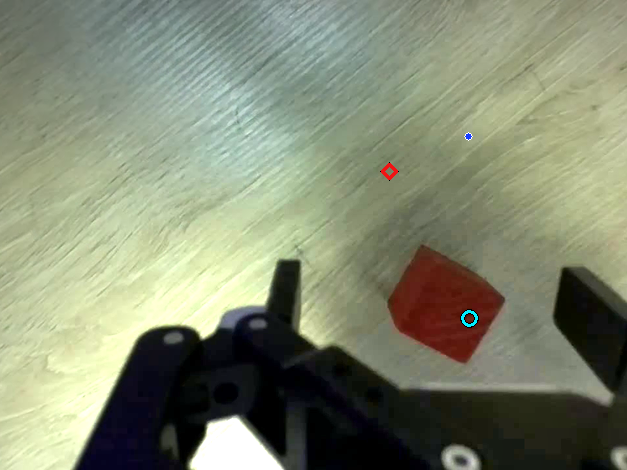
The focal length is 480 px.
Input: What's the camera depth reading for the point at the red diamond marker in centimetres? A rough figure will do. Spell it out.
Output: twenty-six centimetres
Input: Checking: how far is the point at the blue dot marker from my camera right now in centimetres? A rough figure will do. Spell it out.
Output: twenty-five centimetres
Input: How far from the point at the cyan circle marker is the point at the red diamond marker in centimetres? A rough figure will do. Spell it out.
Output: nine centimetres
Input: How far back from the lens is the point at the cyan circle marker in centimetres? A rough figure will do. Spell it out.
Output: twenty-three centimetres
